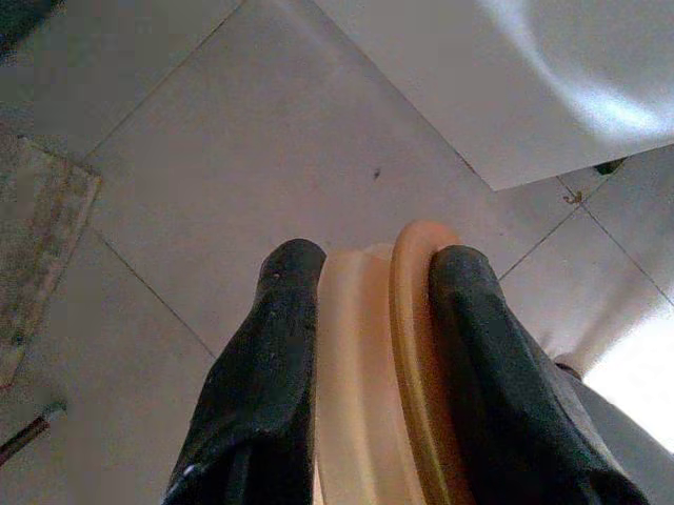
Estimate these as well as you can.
Tell me if point (329,460) is farther away than point (623,118).
[A] Yes
[B] No
[B]
Give me the depth of point (619,102).
[A] 24.2 inches
[B] 11.5 inches
[C] 107.2 inches
[D] 51.0 inches
[B]
At what distance from the camera does point (452,253) appear?
[A] 6.8 inches
[B] 3.6 inches
[C] 1.9 inches
[D] 12.7 inches
[B]
Point (424,385) is how far from the camera?
[A] 4.2 inches
[B] 2.0 inches
[C] 2.9 inches
[C]
